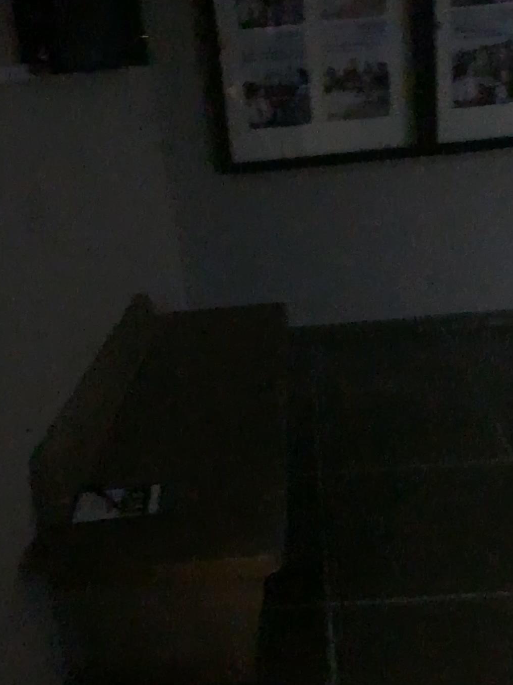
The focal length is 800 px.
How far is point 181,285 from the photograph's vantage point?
13.1 feet

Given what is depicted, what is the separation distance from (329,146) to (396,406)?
132 centimetres

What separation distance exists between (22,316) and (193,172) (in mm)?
2087

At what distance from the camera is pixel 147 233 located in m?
3.40

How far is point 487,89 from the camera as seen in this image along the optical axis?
3656 millimetres

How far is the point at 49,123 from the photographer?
2.23 m

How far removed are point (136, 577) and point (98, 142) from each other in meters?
1.62

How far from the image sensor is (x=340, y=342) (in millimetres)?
3929

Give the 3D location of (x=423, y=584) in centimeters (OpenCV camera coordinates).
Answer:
(45, 66, 218)

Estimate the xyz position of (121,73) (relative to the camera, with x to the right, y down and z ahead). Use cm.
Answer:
(-54, -106, 318)

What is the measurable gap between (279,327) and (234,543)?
4.48 ft

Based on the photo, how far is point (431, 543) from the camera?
2352mm

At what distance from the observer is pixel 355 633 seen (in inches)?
80.0

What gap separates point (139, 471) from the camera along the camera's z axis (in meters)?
2.00

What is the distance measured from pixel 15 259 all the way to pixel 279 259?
2211 mm

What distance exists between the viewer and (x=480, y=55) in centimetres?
360

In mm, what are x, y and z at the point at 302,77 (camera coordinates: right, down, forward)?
(212, -1215, 3654)
